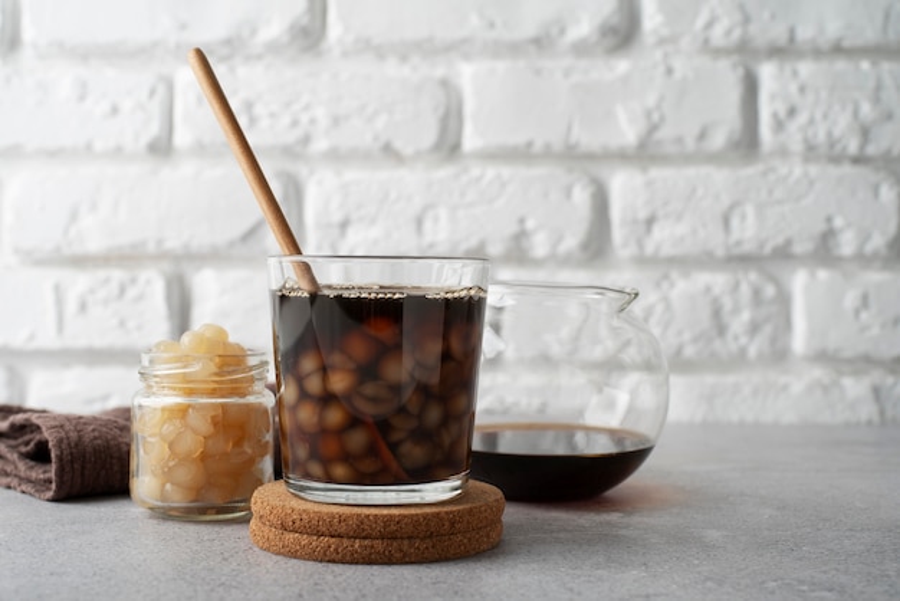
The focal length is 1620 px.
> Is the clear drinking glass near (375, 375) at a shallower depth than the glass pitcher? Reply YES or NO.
YES
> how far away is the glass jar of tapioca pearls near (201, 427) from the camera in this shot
approximately 67.8 centimetres
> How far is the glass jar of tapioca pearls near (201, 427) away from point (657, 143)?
approximately 49.6 centimetres
